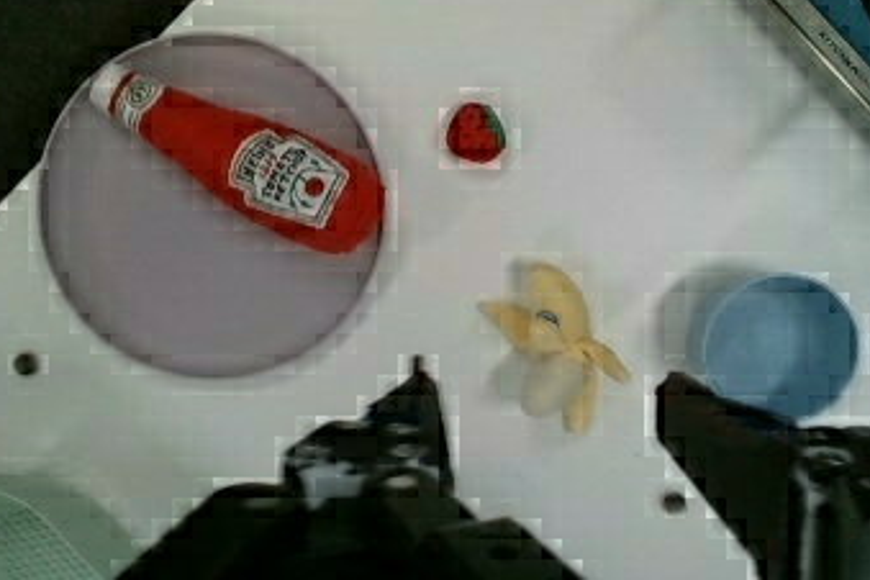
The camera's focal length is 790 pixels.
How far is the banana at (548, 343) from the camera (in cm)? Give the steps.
Actual size ≈ 11.3 cm
Edge pixels: (513, 284), (591, 417)
Size in pixels = √((591 − 513)² + (417 − 284)²) = 154 px
Distance = focal length × actual size ÷ size in pixels = 790 × 11.3 ÷ 154 = 58.0 cm
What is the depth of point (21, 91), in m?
1.286
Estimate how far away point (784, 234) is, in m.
0.583
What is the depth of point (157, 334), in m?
0.570
